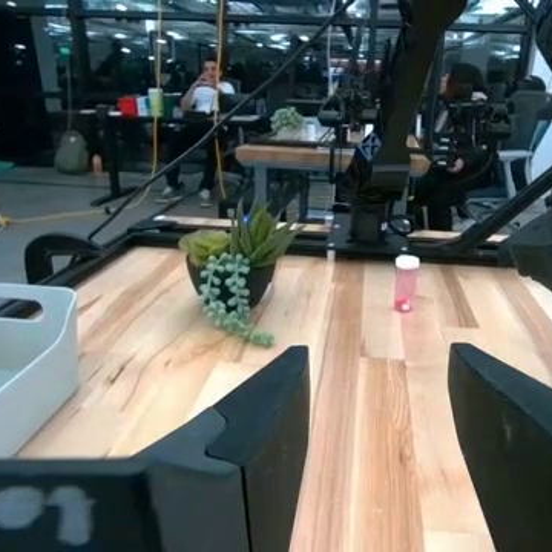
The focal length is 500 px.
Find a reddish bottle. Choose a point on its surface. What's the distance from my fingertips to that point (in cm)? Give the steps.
Where the fingertips would meet: pixel (385, 368), depth ≈ 11.0 cm
Reddish bottle: pixel (407, 284), depth ≈ 58.4 cm
Ahead = object depth - fingertip depth = 58.4 - 11.0 = 47.4 cm
Right of the fingertips ≈ 6.9 cm
Down from the fingertips ≈ -1.5 cm
Distance = sqrt(ahead^2 + right^2 + down^2) = sqrt(47.4^2 + 6.9^2 + (-1.5)^2) = 47.9 cm
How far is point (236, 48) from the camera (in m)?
3.806
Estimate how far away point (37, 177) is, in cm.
441.4
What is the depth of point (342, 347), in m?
0.503
